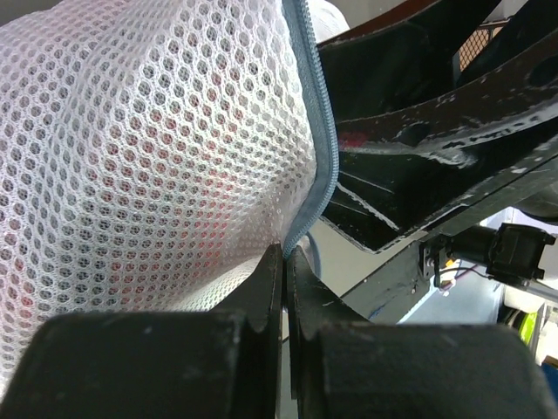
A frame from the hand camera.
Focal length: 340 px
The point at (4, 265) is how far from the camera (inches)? Depth: 4.4 inches.
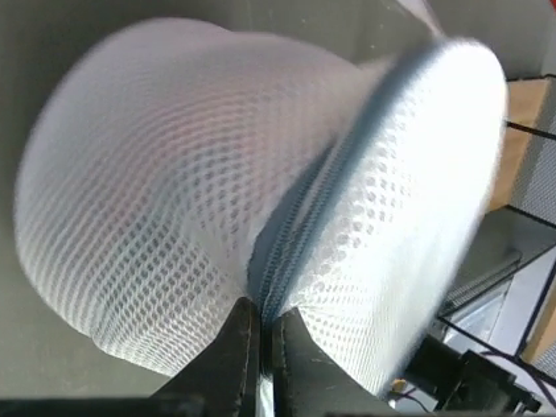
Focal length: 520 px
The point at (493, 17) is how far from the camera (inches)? Depth: 18.7 inches.
